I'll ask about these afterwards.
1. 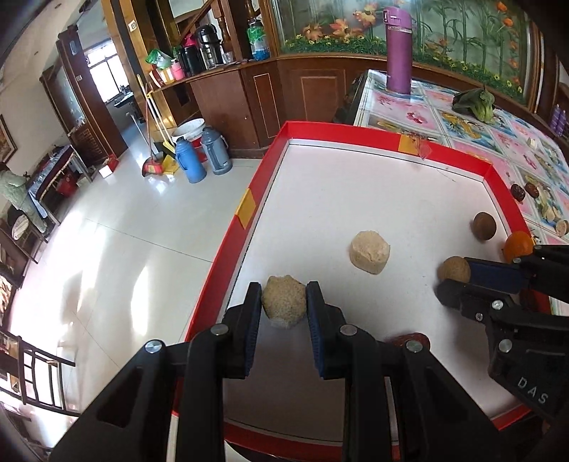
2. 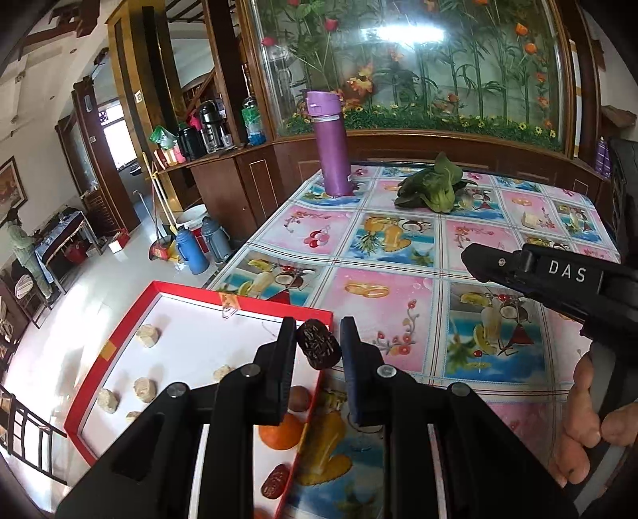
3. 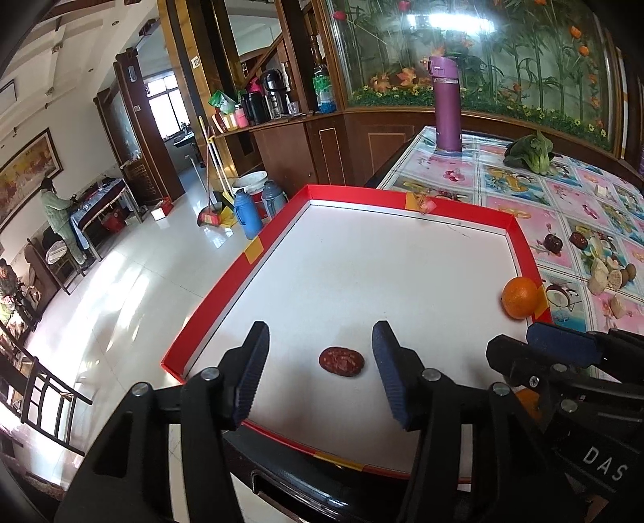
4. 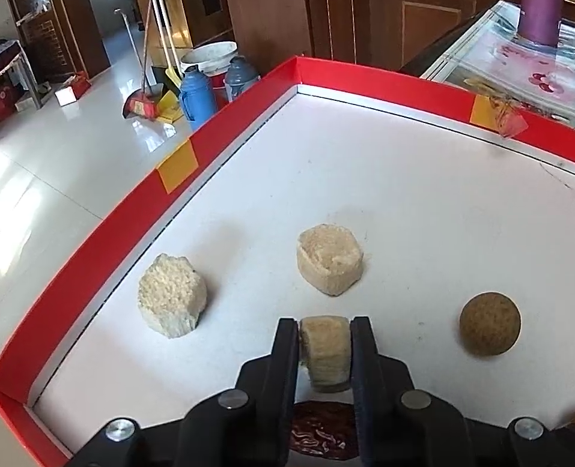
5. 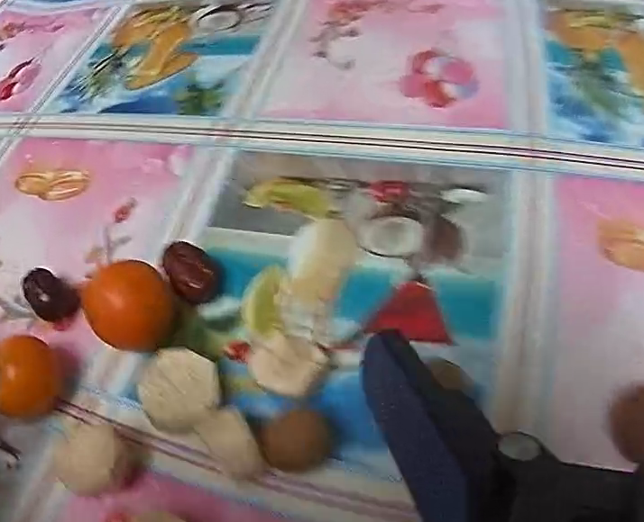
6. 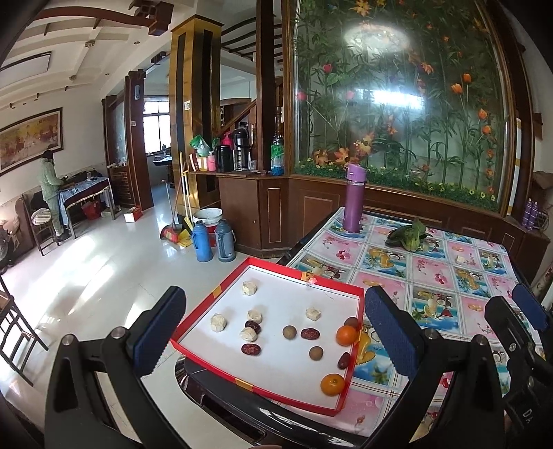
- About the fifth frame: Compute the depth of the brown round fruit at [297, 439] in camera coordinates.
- Around 15.8 cm.
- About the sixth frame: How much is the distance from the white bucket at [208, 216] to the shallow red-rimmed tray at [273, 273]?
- Around 166.5 cm.
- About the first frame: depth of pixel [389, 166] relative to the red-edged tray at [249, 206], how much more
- Around 4.6 cm.
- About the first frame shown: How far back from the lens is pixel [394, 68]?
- Around 33.9 cm.
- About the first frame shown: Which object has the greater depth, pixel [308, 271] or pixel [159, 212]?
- Pixel [159, 212].
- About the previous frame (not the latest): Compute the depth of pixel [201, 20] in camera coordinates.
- Around 33.7 cm.
